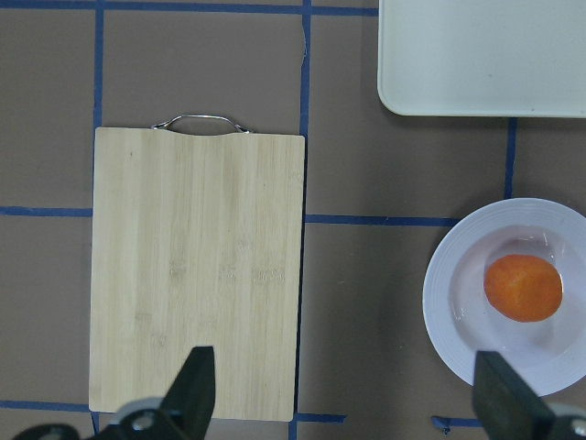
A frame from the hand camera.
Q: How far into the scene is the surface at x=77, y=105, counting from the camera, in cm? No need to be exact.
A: 50 cm
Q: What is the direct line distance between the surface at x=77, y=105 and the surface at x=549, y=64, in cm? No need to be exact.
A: 56 cm
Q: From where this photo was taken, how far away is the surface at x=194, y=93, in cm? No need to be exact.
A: 50 cm
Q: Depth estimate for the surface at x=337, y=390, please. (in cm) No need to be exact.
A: 51 cm
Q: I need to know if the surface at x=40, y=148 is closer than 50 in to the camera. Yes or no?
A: yes
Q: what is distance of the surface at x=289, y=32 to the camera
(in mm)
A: 496 mm
